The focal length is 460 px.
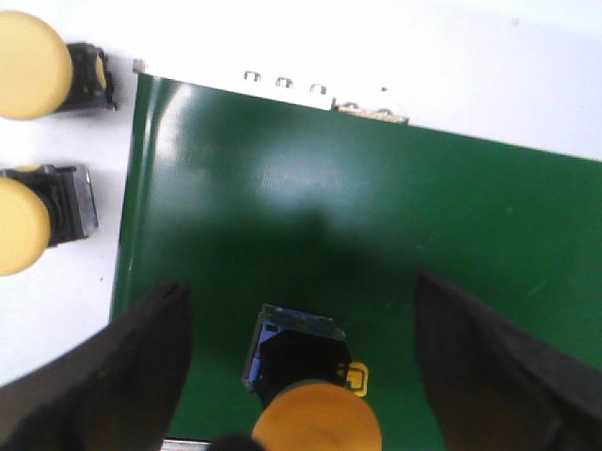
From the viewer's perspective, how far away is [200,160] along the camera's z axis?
0.188 m

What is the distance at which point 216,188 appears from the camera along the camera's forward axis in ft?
0.626

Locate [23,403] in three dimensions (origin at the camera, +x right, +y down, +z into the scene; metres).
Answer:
(-0.038, 0.027, 0.064)

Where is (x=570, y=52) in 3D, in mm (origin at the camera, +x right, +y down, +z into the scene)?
(157, -89, 272)

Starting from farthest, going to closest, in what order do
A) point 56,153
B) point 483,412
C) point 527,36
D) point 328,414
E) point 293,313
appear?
point 527,36, point 56,153, point 293,313, point 328,414, point 483,412

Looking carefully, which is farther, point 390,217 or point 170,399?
point 390,217

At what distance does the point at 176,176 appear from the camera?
18.8 centimetres

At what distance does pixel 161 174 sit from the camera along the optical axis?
7.37 inches

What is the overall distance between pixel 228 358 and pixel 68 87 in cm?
12.7

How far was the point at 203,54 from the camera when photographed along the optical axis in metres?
0.244

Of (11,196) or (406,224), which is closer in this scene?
(11,196)

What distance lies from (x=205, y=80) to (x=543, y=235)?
0.537 feet

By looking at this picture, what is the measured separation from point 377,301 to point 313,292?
0.030 metres

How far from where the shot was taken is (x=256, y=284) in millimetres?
199

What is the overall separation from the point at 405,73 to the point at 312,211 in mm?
112

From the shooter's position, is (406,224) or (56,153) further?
(56,153)

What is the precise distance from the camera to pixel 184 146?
0.186 meters

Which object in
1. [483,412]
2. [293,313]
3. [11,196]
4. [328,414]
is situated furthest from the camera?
[293,313]

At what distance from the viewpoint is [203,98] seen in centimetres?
18.4

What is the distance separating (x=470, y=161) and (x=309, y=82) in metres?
0.099

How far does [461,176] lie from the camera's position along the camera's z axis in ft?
0.664

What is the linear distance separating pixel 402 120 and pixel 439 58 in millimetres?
88

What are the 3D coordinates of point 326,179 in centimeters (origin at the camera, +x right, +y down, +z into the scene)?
(1.1, -1.1, 19.6)
